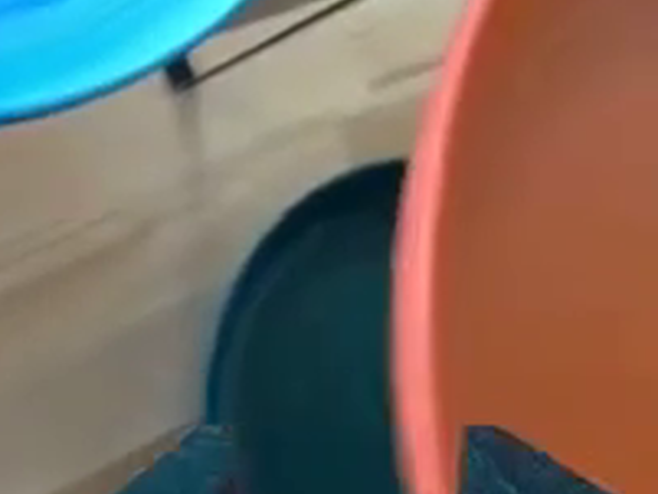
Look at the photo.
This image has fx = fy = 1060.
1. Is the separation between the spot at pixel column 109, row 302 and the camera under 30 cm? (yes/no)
No.
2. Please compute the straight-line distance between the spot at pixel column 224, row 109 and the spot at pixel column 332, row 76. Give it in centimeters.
Just about 5.2 cm.
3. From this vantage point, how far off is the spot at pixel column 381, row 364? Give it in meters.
The depth is 0.429 m.
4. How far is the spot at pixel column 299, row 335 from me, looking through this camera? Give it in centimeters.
Its depth is about 40.8 cm.
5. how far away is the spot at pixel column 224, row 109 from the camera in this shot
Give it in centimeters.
I'd say 41.5 cm.
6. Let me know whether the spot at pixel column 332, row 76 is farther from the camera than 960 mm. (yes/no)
No.
